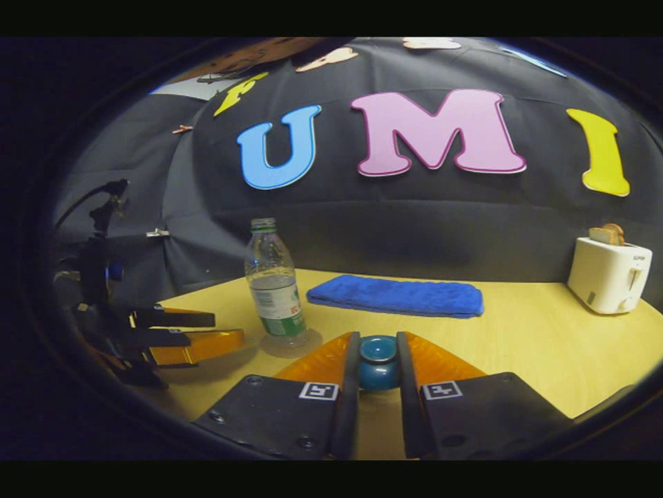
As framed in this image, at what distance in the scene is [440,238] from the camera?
425mm

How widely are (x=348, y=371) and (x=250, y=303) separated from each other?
1.336 feet

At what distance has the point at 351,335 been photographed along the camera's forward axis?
0.133 m

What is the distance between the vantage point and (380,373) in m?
0.099

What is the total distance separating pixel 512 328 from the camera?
7.90 inches

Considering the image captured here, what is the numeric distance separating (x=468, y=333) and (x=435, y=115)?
49.1 cm

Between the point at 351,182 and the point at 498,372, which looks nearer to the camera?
the point at 498,372

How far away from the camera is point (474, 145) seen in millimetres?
306

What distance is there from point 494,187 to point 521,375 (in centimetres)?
40.7

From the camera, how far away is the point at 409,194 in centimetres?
42.4

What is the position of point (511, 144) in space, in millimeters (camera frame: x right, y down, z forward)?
(359, -280, 253)

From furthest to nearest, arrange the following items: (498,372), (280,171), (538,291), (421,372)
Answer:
(280,171)
(538,291)
(498,372)
(421,372)

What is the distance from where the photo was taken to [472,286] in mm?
360

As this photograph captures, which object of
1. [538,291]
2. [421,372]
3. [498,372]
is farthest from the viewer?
[538,291]

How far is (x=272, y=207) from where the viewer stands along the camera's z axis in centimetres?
61.6

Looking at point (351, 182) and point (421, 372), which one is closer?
point (421, 372)

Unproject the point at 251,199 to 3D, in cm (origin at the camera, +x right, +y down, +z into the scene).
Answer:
(-25.7, -17.6, 59.7)

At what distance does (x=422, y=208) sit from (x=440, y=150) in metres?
0.161

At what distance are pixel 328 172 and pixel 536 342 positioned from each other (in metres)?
0.584

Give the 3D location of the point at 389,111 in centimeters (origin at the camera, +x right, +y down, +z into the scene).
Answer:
(10.4, -36.9, 36.0)

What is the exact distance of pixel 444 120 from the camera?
1.026ft

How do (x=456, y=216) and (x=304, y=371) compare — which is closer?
(x=304, y=371)

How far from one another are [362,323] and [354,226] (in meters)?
0.285
